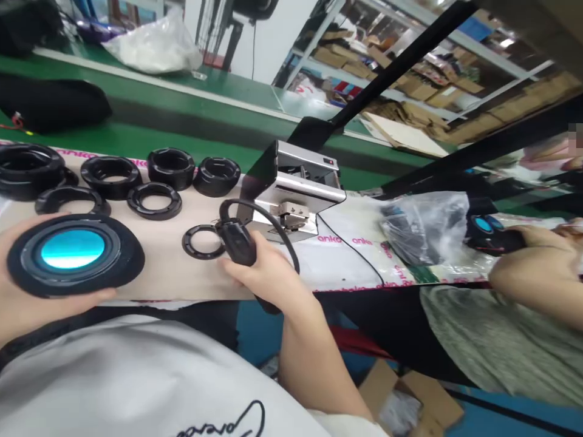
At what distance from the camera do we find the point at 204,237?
300 millimetres

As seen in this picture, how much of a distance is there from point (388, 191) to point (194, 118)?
602 millimetres

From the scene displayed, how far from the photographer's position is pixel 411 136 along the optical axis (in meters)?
1.19

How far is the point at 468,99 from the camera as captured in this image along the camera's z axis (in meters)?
2.40

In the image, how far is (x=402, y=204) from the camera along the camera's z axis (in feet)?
1.97

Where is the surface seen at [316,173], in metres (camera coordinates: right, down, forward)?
(0.039, -0.111, 0.387)

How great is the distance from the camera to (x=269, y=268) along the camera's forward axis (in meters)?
0.23

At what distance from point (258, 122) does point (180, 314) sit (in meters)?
0.72

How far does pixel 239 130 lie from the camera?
52.7 centimetres

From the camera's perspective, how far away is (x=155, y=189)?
259mm

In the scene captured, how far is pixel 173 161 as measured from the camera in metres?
0.30

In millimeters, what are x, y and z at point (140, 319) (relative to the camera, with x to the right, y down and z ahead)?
(-297, 275, 311)

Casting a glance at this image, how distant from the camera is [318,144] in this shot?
1.663 ft

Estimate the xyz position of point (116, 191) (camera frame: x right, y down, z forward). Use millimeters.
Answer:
(-278, -59, 235)

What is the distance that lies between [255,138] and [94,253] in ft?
1.81
